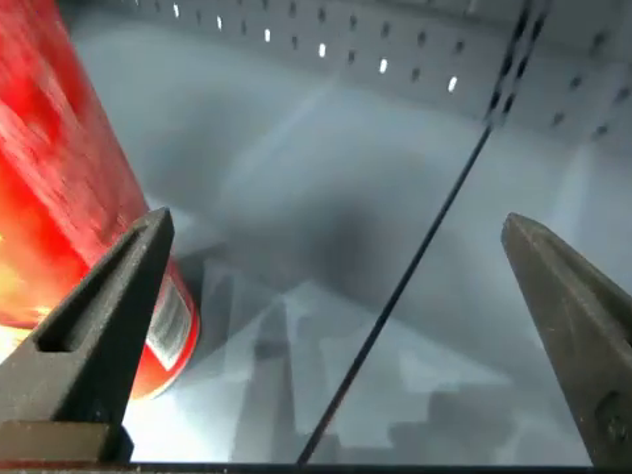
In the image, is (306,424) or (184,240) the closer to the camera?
(306,424)

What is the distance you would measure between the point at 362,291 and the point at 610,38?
18.8 centimetres

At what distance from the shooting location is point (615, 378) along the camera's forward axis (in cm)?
8.0

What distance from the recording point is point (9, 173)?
0.313ft

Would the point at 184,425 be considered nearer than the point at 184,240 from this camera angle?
Yes

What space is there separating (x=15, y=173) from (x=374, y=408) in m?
0.15

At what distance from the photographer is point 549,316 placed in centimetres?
10.1

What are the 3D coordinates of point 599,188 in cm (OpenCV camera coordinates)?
(17.2, -2.9, 26.1)

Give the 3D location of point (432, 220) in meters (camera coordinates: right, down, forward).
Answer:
(0.069, -0.010, 0.253)

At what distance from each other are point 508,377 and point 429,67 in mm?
203

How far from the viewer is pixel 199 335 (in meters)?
0.21

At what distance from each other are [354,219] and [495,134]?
0.398 feet

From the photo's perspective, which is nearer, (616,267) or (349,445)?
(349,445)

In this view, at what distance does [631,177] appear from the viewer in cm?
25.7

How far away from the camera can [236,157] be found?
30.3cm

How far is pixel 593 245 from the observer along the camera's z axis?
9.23 inches

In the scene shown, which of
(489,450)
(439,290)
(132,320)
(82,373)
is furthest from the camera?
(439,290)

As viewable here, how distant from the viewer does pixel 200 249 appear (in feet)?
0.81

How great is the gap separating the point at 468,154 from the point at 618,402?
0.743ft

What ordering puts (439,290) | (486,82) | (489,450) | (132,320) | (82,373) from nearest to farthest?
(82,373) < (132,320) < (489,450) < (439,290) < (486,82)

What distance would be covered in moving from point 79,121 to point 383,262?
0.17m

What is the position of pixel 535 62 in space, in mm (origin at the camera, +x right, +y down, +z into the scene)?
(130, -103, 255)

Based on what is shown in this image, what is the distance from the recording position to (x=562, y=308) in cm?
9.5
